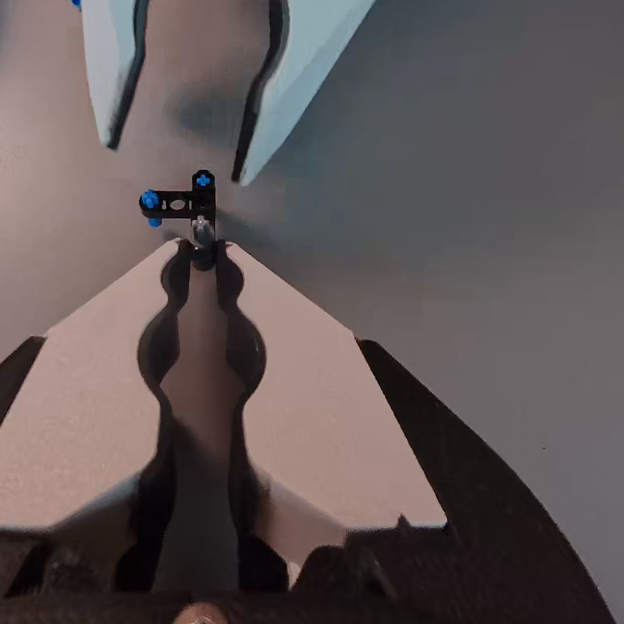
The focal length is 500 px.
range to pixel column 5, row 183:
0.154m
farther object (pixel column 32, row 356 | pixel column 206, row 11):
pixel column 206, row 11
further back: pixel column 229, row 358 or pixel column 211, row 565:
pixel column 211, row 565
